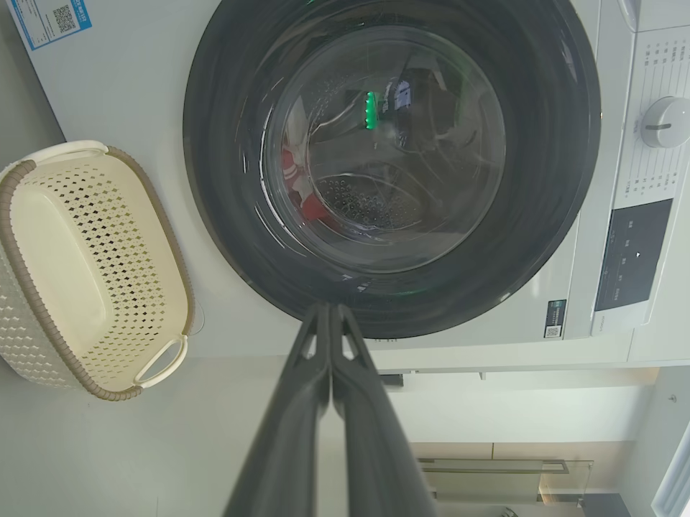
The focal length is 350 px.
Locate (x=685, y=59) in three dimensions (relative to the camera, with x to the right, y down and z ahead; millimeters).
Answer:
(308, -181, 325)

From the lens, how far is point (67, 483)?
44.3 cm

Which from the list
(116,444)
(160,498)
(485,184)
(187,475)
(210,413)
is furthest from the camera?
(210,413)

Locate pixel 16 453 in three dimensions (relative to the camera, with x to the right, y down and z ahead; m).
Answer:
(-0.407, 0.242, 0.383)

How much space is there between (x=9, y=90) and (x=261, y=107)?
31.4cm

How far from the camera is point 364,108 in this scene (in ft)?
1.483

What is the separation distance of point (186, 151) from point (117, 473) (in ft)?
1.778

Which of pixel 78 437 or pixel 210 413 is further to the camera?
pixel 210 413

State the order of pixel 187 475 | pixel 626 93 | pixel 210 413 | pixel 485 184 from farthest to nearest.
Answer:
pixel 210 413 > pixel 187 475 > pixel 485 184 > pixel 626 93

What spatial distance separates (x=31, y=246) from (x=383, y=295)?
47.5 cm

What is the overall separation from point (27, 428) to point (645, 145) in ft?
2.548

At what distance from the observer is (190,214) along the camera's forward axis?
0.459 meters

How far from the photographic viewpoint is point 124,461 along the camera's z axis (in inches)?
21.97

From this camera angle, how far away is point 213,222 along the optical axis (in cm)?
42.9

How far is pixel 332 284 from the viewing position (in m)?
0.482

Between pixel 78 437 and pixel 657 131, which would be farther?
pixel 78 437

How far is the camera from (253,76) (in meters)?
0.392

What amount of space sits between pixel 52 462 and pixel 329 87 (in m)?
0.619

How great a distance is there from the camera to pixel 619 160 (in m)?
0.363

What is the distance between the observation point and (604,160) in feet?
1.194

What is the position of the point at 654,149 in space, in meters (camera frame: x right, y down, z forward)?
(0.303, -0.107, 0.356)

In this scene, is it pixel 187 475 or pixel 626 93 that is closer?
pixel 626 93

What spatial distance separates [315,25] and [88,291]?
46.4cm
